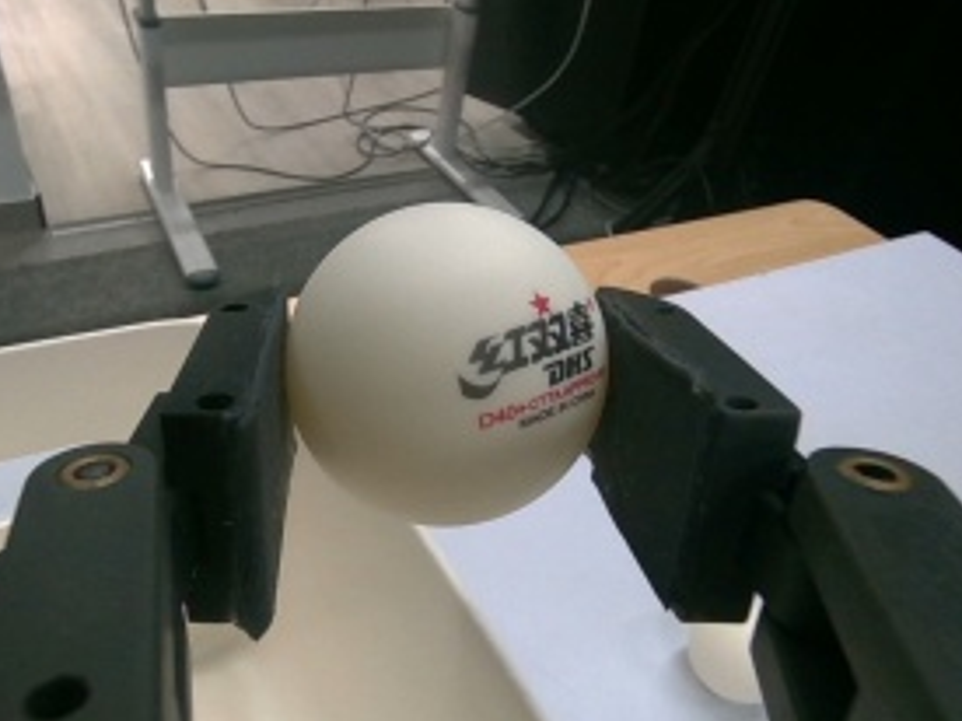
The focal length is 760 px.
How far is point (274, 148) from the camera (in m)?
2.077
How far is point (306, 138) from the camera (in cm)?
215.0
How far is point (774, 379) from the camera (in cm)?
46.4
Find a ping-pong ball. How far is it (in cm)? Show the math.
Position in the image: (446, 365)
Edge pixels: (447, 204), (447, 523)
Span in the image = 523 - 204 = 319 px
Actual span ≈ 4.4 cm
Distance from the camera = focal length × actual span / span in the image = 760 × 4.4 / 319 = 10.5 cm
